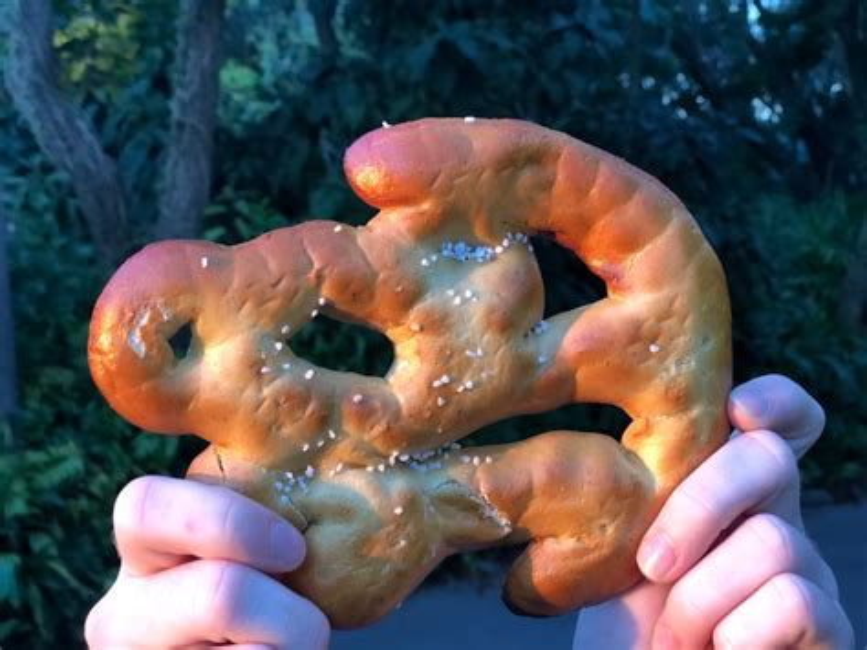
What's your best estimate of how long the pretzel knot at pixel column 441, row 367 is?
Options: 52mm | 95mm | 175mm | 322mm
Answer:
175mm
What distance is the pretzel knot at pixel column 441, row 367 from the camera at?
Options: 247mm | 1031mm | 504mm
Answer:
504mm
